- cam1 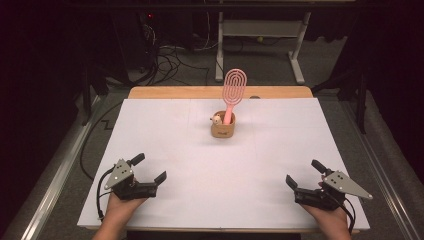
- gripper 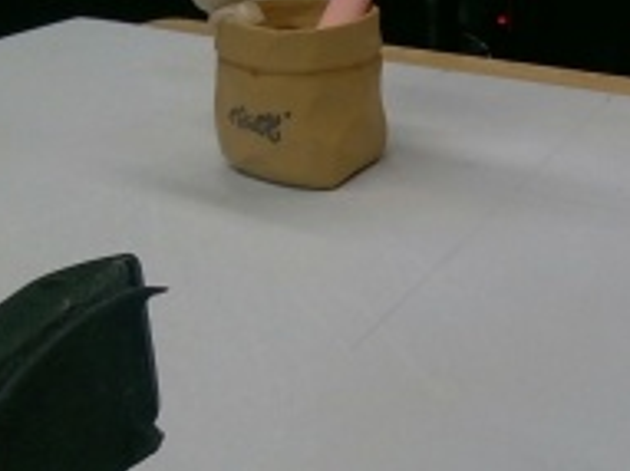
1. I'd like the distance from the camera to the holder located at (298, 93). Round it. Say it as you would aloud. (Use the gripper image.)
Thirteen inches
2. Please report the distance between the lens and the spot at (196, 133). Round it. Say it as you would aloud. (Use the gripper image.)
Seventeen inches
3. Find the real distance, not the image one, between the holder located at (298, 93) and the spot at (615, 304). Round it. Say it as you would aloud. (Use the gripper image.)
Six inches
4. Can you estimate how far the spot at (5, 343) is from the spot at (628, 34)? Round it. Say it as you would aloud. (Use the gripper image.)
Seventy inches
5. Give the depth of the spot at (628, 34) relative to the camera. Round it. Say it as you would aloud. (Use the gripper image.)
Sixty-three inches
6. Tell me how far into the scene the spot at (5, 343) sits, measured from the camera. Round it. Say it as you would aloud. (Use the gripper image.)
Three inches
